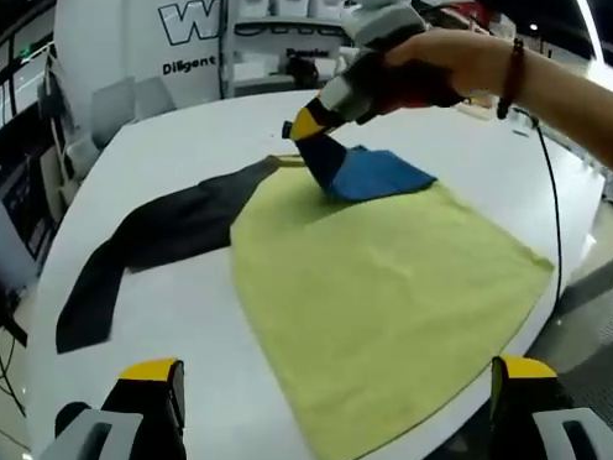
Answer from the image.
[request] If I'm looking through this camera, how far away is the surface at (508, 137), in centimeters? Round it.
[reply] ~81 cm.
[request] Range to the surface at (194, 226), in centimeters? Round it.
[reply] ~30 cm.
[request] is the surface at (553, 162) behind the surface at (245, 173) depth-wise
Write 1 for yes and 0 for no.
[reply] 1
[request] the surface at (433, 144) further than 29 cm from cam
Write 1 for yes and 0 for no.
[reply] 1
